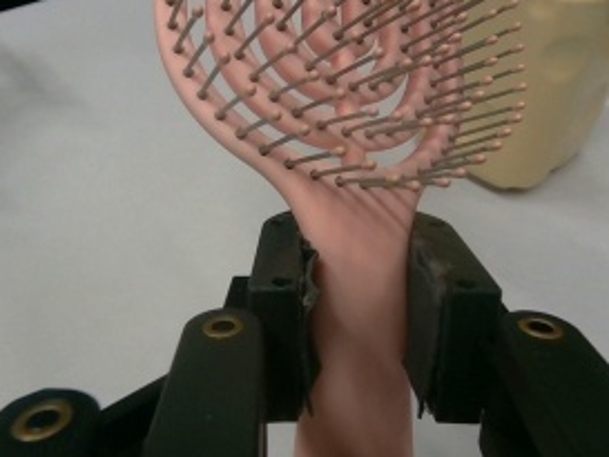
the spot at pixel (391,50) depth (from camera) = 3.2 inches.
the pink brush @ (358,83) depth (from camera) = 3.1 inches.
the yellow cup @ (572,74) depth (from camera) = 8.3 inches.
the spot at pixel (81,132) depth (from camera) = 12.9 inches.
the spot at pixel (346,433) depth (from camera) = 3.2 inches.
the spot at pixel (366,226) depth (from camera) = 3.2 inches.
